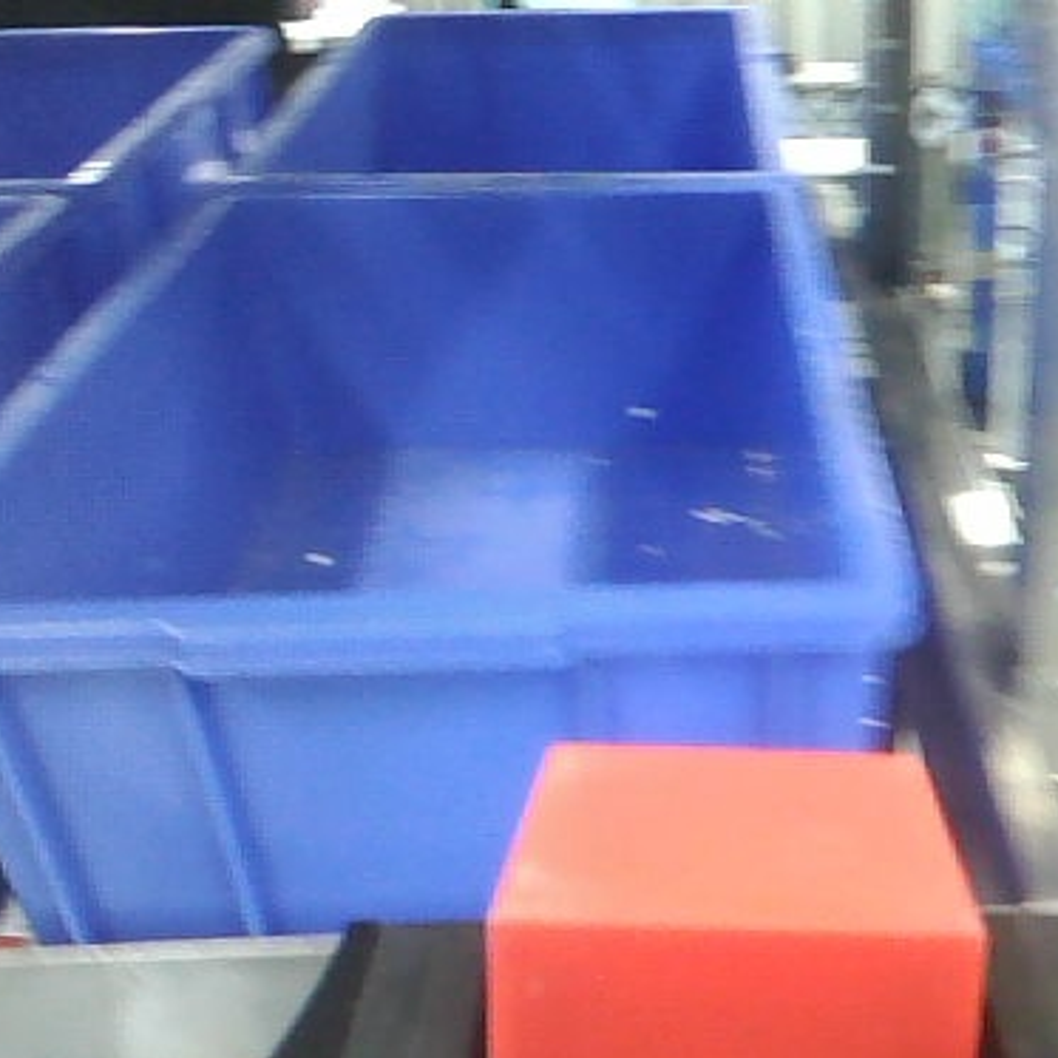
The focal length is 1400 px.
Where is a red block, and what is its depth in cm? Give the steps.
Location: (733, 1036)
Edges: (489, 1032), (979, 1046)
Span in the image = √((979 - 489)² + (1046 - 1032)²) = 490 px
Real span ≈ 3.4 cm
Distance from the camera = focal length × real span / span in the image = 1400 × 3.4 / 490 = 9.7 cm
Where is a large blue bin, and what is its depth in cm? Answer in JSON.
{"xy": [415, 721], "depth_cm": 49.1}
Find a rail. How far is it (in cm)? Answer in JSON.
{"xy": [18, 1008], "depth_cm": 58.1}
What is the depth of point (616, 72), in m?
1.23
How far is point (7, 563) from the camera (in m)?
0.57
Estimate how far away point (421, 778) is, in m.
0.51
